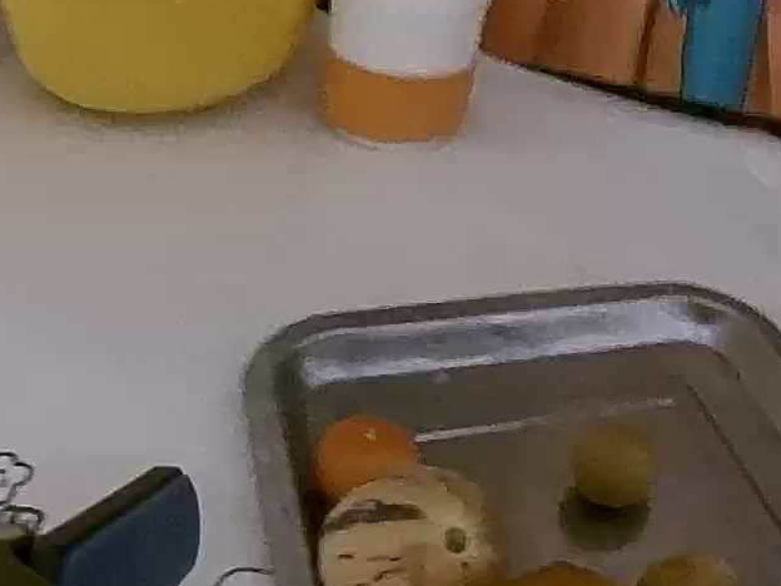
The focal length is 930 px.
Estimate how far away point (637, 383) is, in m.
0.34
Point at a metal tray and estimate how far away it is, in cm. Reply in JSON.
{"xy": [497, 386], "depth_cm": 33.2}
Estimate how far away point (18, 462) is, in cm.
26.1
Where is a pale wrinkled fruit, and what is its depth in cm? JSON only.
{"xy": [413, 544], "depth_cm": 22.1}
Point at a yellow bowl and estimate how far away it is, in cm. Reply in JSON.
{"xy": [177, 40], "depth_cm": 40.6}
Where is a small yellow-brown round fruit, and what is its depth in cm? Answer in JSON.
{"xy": [615, 458], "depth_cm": 28.2}
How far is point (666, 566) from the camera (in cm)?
24.9
